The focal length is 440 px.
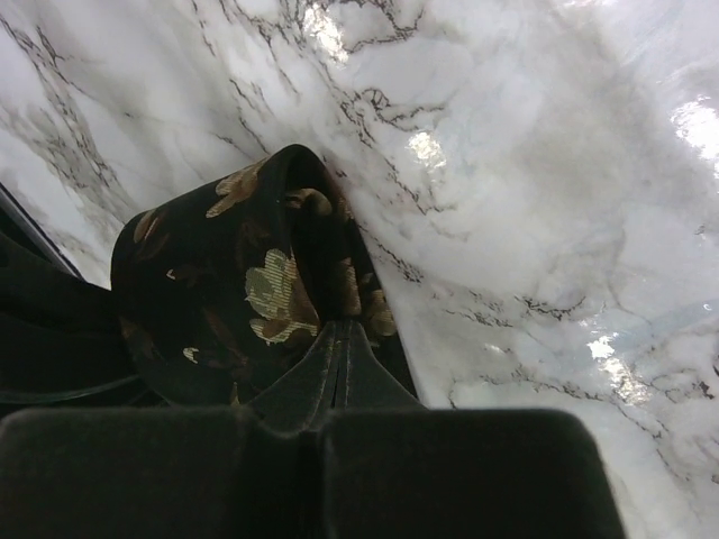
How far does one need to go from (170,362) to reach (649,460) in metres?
0.172

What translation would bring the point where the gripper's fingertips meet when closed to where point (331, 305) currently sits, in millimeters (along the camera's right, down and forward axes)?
(-5, -7, 10)

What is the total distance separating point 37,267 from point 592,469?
0.152 metres

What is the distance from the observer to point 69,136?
0.692 ft

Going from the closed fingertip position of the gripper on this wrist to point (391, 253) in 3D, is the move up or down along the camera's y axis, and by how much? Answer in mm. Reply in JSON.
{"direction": "up", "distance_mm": 27}

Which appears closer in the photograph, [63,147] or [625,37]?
[625,37]

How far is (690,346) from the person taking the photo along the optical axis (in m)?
0.136

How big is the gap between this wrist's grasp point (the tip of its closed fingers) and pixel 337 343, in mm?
30

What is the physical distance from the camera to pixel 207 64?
164 mm

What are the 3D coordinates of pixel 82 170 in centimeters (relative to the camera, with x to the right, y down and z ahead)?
(-13.9, -5.1, 21.7)

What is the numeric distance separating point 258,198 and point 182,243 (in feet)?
0.096

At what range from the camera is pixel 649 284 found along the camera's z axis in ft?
0.437

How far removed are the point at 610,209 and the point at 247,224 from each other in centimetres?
10.8

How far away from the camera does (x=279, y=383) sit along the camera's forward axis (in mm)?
92

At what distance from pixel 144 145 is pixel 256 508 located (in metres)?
0.190

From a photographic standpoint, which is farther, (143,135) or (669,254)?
(143,135)

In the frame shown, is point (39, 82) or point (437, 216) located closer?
point (437, 216)

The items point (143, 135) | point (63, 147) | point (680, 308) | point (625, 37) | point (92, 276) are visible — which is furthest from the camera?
point (92, 276)

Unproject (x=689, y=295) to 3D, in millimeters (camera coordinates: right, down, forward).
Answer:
(98, 7, 130)

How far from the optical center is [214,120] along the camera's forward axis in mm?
173

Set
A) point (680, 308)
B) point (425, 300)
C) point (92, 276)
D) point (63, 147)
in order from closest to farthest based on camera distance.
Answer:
point (680, 308) < point (425, 300) < point (63, 147) < point (92, 276)

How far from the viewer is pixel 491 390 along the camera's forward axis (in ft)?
0.565

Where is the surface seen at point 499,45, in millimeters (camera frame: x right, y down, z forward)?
(39, -64, 124)

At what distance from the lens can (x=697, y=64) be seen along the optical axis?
0.108 m

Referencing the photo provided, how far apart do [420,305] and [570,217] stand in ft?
0.203

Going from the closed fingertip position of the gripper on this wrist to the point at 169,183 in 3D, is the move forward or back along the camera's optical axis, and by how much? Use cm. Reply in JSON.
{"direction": "forward", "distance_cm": 4.8}

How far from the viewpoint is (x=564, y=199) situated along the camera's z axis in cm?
13.3
